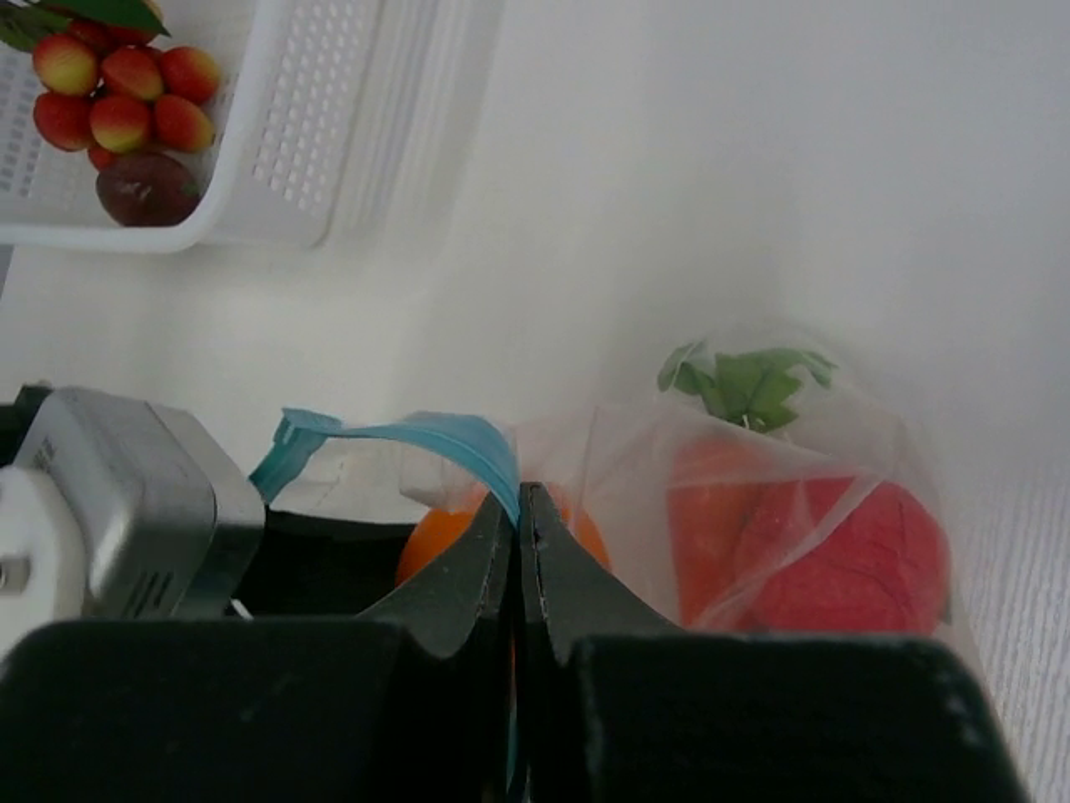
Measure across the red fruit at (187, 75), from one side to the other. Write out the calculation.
Physical size ≈ 3.7 cm
Edge pixels: (180, 94), (199, 48)
Size in the image = √((199 − 180)² + (94 − 48)²) = 50 px
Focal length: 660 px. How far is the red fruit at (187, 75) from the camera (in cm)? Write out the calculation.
Depth = focal length × physical size / size in the image = 660 × 3.7 / 50 = 48.8 cm
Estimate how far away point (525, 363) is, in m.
0.342
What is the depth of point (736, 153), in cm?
30.9
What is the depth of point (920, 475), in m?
0.256
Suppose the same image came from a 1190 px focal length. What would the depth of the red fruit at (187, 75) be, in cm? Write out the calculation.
Depth = focal length × physical size / size in the image = 1190 × 3.7 / 50 = 88.1 cm
